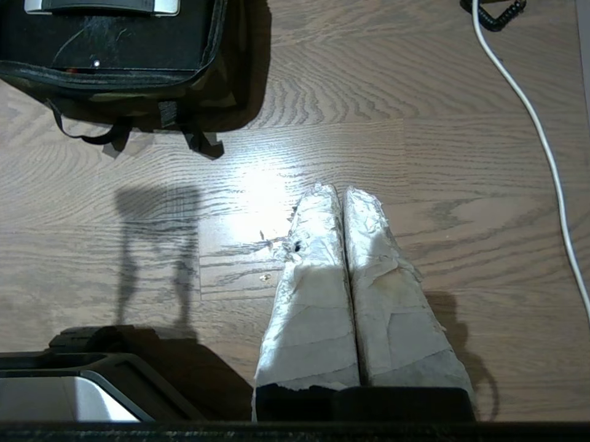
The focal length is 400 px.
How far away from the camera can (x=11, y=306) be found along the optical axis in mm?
631

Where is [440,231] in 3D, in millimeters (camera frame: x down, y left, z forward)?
(16, -214, 580)

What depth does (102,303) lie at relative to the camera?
2.028 ft

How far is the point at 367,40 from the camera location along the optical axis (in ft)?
2.013

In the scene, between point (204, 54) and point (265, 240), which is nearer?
point (204, 54)

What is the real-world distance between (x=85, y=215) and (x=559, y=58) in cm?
76.2

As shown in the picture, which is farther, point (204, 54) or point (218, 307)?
point (218, 307)

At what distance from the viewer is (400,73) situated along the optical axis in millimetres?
605

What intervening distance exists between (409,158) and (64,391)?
0.509 meters

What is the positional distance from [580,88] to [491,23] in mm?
162

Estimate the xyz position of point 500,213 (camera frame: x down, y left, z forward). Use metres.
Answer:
(-0.010, -0.301, 0.573)

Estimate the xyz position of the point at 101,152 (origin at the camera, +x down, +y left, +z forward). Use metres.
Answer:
(-0.108, 0.305, 0.637)

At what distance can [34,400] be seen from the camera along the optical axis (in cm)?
36.0

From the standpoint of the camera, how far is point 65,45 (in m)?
0.493

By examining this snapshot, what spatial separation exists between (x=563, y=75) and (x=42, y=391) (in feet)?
2.493

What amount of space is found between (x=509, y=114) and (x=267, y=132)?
0.364m

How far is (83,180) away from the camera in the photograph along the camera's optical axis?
636 mm

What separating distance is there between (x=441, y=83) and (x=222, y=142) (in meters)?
0.347

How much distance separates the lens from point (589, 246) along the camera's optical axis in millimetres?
557

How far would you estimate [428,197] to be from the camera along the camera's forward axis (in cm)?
58.6
